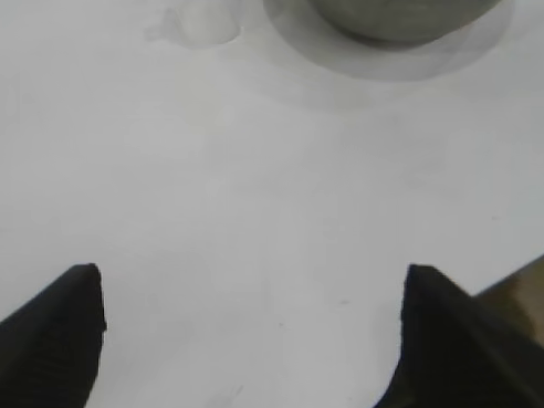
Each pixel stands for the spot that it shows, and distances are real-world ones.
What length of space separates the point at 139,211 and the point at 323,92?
0.168m

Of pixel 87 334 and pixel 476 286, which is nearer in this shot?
pixel 87 334

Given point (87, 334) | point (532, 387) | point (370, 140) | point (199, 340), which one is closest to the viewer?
point (532, 387)

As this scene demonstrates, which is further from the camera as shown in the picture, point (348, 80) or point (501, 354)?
point (348, 80)

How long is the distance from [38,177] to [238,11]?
0.215 m

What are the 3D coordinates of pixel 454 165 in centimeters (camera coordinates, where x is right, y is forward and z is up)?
(12.9, 40.9, 2.8)

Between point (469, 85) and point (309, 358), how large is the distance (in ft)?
0.805

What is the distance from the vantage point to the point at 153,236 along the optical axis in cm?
38.4

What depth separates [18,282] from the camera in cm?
36.8

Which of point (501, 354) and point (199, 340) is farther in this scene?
point (199, 340)

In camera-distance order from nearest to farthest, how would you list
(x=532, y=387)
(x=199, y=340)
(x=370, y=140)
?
(x=532, y=387), (x=199, y=340), (x=370, y=140)

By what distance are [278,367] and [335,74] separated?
230 mm

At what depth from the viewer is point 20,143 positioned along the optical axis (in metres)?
0.418

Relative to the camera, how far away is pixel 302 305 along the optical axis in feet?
1.181

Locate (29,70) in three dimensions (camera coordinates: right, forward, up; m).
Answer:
(-0.196, 0.451, 0.108)

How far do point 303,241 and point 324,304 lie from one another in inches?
1.75

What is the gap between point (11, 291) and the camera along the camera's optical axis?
0.365 metres

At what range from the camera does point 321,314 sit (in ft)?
1.171

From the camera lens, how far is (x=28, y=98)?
1.438 feet

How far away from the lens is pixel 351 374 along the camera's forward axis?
1.115ft

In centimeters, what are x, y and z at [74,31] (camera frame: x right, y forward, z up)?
(-16.6, 47.2, 14.6)

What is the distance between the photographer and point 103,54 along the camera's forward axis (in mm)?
460

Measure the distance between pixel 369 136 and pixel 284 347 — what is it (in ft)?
0.549
